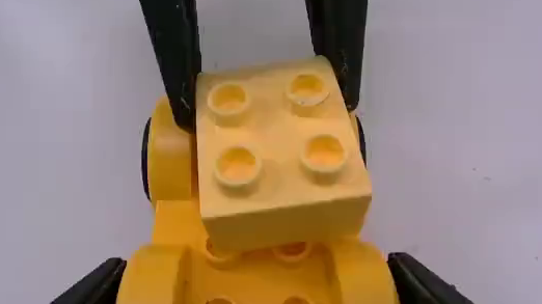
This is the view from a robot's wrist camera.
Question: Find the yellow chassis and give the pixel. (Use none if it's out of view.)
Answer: 258,297

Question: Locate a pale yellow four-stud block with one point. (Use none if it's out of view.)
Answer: 271,125

